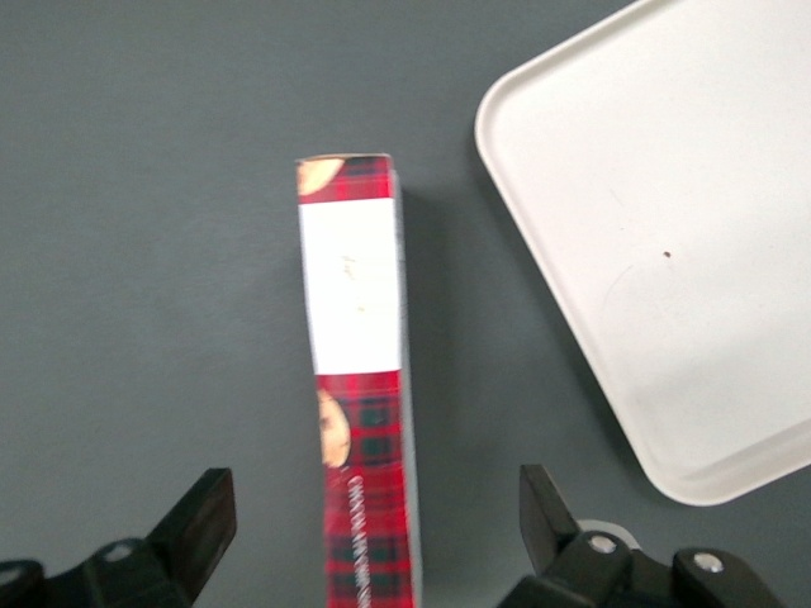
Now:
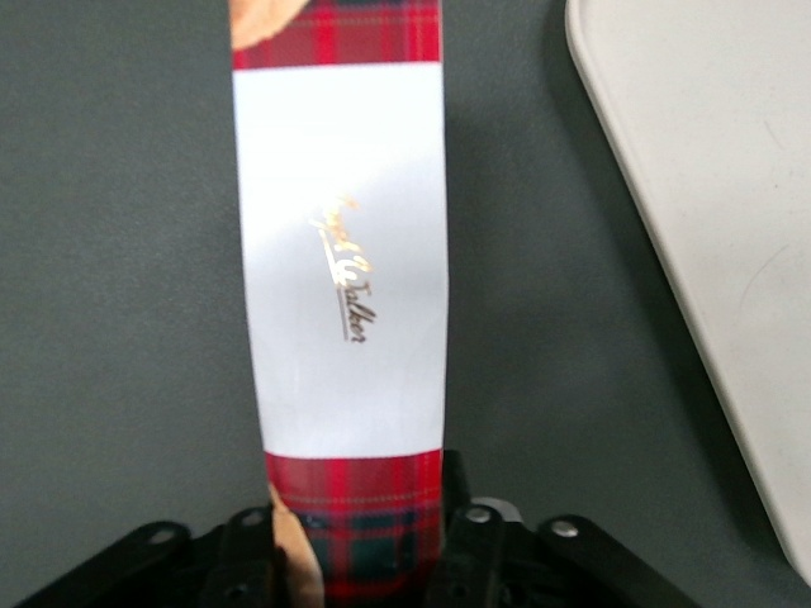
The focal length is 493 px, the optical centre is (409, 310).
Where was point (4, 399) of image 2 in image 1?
[160, 371]
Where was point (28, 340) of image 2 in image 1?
[173, 336]
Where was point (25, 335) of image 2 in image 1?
[172, 333]
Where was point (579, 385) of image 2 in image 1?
[502, 358]
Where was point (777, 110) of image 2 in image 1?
[617, 182]
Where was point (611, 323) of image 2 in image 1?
[520, 318]
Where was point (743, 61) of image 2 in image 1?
[592, 154]
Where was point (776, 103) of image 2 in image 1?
[615, 178]
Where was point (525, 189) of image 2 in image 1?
[461, 237]
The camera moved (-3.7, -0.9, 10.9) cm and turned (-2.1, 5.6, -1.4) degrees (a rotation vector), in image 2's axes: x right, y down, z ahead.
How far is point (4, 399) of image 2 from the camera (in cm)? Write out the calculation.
Same point in image 1: (160, 371)
Lens distortion: small
Without the rotation = (160, 371) rotated by (2.1, -5.6, 1.4) degrees = (96, 349)
Disparity in x = 96 - 4 = 92 px
Pixels from centre = 96 - 409 = -313 px
Depth = (focal length * move right - pixels from centre * move ahead) / disparity = (493 * (-3.7) - (-313) * 10.9) / 92 = (-1824.1 - (-3411.7)) / 92 = 1587.6 / 92 = 17.3 cm
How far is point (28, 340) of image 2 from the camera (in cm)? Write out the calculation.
Same point in image 1: (173, 336)
Lens distortion: small
Without the rotation = (173, 336) rotated by (2.1, -5.6, 1.4) degrees = (111, 312)
Disparity in x = 111 - 28 = 83 px
Pixels from centre = 111 - 409 = -298 px
Depth = (focal length * move right - pixels from centre * move ahead) / disparity = (493 * (-3.7) - (-298) * 10.9) / 83 = (-1824.1 - (-3248.2)) / 83 = 1424.1 / 83 = 17.2 cm
